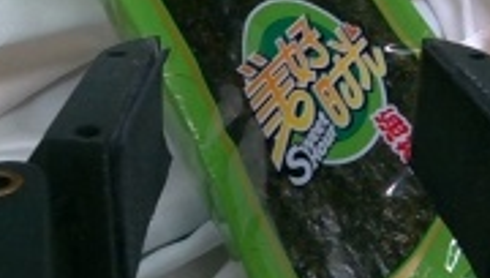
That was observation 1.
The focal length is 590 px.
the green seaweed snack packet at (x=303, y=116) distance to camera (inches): 6
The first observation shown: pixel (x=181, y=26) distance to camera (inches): 6
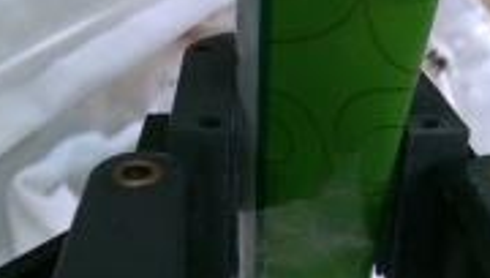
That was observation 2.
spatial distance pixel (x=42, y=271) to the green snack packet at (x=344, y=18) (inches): 2
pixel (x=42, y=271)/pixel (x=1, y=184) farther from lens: pixel (x=1, y=184)
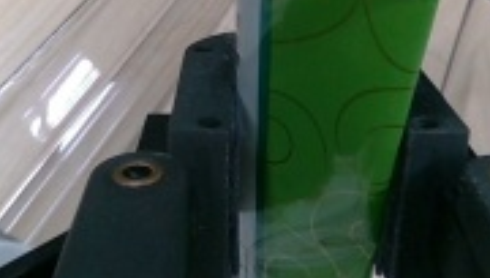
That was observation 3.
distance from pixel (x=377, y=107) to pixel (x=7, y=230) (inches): 9
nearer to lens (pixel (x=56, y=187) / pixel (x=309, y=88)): pixel (x=309, y=88)
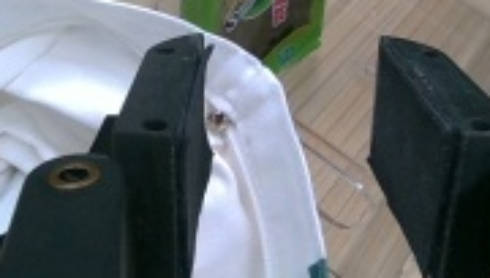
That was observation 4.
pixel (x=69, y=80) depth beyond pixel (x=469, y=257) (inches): 6
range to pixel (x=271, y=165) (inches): 8
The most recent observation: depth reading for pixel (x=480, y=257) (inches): 3
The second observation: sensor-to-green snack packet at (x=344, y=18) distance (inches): 3
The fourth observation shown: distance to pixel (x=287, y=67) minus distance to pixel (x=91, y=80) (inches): 4
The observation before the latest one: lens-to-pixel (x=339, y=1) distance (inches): 3
